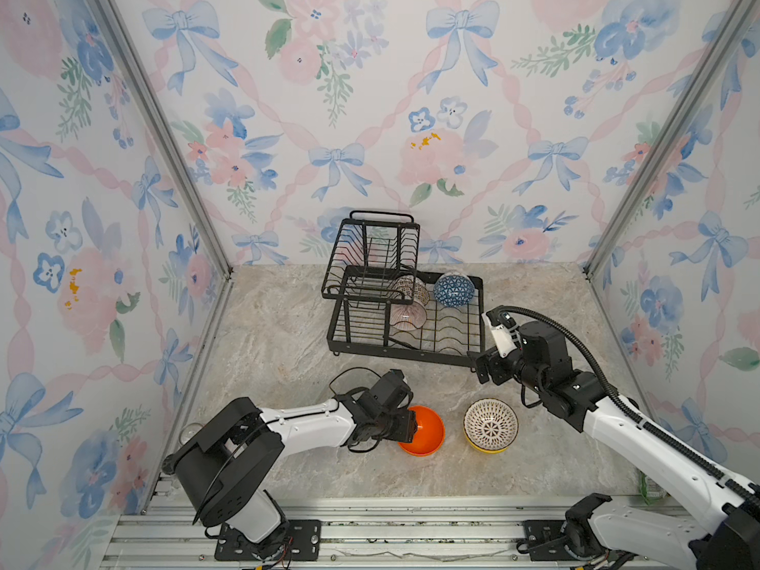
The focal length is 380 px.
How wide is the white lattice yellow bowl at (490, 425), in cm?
12.4
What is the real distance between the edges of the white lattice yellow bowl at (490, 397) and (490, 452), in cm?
11.8
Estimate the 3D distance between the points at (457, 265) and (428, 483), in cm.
67.8
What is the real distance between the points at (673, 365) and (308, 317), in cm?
94.6
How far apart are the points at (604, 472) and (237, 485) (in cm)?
78.3
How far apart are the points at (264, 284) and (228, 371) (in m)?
0.309
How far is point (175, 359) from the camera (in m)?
0.973
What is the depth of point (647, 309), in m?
1.012
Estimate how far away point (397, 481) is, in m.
0.828
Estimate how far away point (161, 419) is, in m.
0.935
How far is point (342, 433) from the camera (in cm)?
60.9
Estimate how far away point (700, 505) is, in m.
0.433
